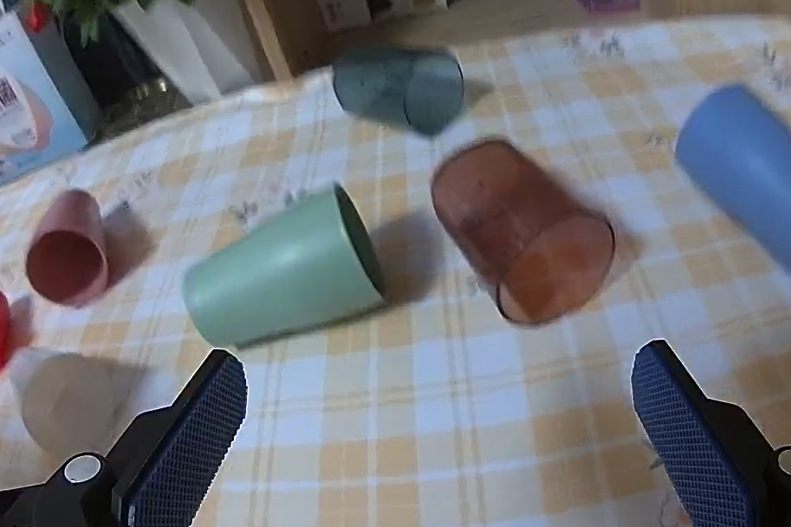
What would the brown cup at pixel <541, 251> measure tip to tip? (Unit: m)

0.107 meters

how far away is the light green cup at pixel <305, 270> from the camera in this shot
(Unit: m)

0.273 meters

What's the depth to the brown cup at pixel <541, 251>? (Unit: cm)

26.1 centimeters

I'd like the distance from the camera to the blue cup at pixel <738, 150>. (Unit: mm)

270 millimeters

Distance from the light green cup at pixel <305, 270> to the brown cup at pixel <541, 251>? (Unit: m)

0.121 meters

